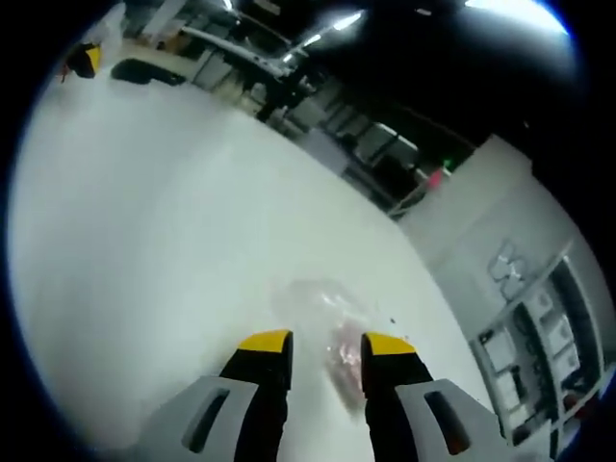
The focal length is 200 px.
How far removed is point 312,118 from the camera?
9.299 ft

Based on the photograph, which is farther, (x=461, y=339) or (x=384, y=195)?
(x=384, y=195)

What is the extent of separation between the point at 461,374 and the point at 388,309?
0.347 meters

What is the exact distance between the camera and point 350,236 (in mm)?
351

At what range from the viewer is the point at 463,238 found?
2.207m

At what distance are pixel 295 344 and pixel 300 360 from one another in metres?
0.012

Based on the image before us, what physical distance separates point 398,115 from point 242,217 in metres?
4.238

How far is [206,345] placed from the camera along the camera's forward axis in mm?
84

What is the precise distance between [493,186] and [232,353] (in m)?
3.076

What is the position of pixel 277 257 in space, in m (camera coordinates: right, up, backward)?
(-0.040, -0.018, -0.178)

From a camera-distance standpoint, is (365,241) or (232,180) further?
(365,241)

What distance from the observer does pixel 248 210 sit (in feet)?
0.625

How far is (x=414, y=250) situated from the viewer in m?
0.837

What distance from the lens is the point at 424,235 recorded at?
8.248ft

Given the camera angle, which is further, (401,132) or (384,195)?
(401,132)

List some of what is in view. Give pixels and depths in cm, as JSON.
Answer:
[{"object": "bag", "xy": [321, 322], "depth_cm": 16.2}]

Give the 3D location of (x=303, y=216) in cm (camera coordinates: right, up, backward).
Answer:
(-2.5, 2.9, -27.1)

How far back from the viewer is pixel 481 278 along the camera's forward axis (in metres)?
2.032
